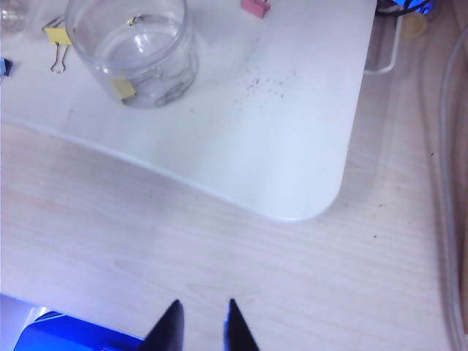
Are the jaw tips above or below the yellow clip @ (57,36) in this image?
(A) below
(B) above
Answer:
(A)
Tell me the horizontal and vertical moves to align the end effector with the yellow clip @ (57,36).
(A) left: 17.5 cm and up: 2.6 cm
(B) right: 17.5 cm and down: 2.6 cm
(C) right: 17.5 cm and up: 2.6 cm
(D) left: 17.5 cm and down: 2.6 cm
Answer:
(A)
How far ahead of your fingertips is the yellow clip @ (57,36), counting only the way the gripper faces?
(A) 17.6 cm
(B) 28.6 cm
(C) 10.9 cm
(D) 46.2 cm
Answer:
(B)
